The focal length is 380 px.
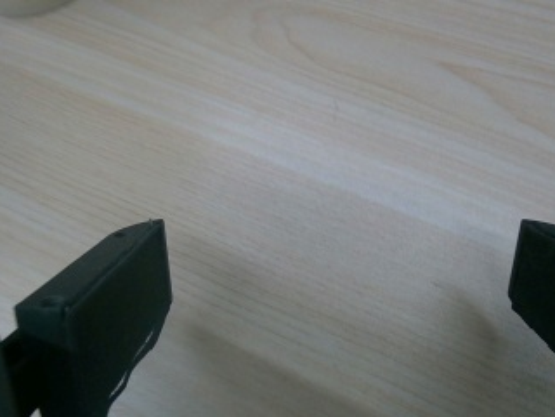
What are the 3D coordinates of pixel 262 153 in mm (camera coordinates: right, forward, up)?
(-5, 134, 19)

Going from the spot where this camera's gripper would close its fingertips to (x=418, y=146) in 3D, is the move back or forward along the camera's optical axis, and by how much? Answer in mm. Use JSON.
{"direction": "forward", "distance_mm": 19}

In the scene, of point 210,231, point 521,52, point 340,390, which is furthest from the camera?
point 521,52

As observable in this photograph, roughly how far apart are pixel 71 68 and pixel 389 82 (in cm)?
12.9

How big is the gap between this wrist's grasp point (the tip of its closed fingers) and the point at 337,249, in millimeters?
8

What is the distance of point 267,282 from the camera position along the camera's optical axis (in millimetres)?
113

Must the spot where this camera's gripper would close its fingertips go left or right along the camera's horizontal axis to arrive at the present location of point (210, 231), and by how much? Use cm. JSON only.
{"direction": "left", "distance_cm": 3.8}

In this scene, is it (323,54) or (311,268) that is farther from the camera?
(323,54)

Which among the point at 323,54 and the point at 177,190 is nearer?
the point at 177,190

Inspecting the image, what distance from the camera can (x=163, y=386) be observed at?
10.3 centimetres

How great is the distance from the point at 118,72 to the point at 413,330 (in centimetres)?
14.6

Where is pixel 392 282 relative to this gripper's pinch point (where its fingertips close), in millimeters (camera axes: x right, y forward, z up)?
(17, -2, -15)

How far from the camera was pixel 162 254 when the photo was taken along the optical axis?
8.3cm

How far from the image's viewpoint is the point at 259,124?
14.0cm

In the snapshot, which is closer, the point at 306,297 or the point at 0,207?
the point at 306,297

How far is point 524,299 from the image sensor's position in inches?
3.15

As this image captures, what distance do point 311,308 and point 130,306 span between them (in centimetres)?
5.3

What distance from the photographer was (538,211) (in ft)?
0.38

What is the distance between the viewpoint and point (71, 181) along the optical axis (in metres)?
0.14

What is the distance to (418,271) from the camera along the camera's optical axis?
0.11 meters

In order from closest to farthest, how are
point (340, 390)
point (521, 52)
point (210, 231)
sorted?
point (340, 390), point (210, 231), point (521, 52)

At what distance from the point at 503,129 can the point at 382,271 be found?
72mm

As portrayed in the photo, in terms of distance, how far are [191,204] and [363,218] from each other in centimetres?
5.6

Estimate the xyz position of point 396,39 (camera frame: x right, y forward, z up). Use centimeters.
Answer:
(5.0, 15.5, 7.1)

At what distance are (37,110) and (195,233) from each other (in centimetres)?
8.5

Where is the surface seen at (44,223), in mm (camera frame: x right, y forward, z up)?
(-76, 129, -5)

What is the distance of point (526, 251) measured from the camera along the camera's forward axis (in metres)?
0.08
